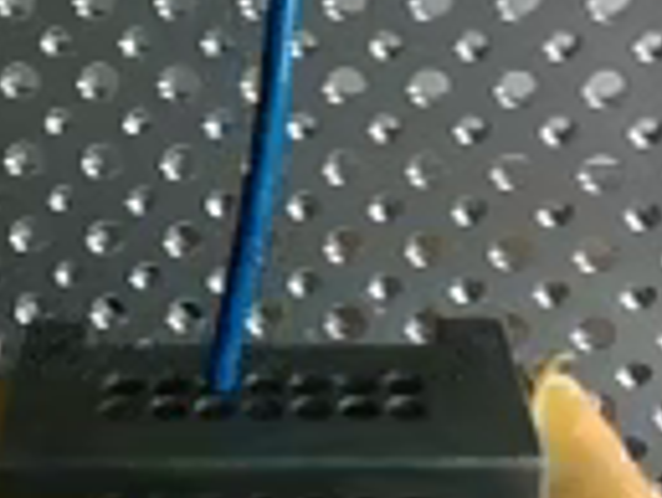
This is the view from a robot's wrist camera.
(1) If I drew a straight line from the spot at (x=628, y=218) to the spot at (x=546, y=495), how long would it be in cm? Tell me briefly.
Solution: It's about 25.7 centimeters.
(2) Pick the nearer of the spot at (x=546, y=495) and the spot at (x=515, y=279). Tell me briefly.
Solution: Going with the spot at (x=546, y=495).
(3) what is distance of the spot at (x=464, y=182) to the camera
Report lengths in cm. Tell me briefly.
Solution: The depth is 37.0 centimeters.
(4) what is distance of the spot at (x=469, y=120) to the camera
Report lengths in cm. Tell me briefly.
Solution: Approximately 36.9 centimeters.
